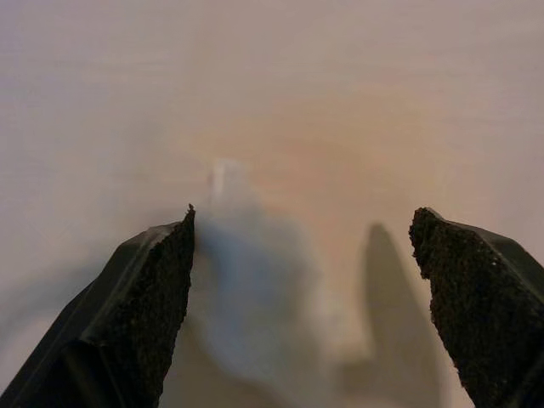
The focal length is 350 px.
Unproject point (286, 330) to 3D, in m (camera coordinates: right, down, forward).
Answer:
(0.005, 0.038, 0.101)

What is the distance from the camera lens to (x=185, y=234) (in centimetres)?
9.4

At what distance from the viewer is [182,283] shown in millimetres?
91

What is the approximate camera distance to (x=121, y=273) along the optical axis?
0.218 feet

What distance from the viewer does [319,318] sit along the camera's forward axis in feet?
0.342

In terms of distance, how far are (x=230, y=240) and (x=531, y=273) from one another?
7.3cm

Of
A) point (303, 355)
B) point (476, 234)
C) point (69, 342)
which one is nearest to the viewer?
point (69, 342)

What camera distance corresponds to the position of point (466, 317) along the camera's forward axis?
75 millimetres

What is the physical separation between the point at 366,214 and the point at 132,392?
0.284ft

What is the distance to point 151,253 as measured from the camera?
0.239 feet

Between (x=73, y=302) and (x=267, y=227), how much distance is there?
5.6 cm

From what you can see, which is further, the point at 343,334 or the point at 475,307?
the point at 343,334

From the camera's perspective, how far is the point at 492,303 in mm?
67

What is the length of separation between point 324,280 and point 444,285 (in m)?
0.036

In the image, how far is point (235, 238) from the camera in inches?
4.09

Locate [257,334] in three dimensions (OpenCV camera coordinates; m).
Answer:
(-0.004, 0.038, 0.098)

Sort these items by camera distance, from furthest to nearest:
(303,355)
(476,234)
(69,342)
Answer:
(303,355)
(476,234)
(69,342)

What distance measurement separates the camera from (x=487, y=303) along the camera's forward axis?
6.8 centimetres

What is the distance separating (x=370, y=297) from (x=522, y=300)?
0.172ft

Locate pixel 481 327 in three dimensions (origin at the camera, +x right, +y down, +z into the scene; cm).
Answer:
(4.3, 2.6, 7.0)

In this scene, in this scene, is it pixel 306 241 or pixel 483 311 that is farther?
pixel 306 241

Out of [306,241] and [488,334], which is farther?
[306,241]
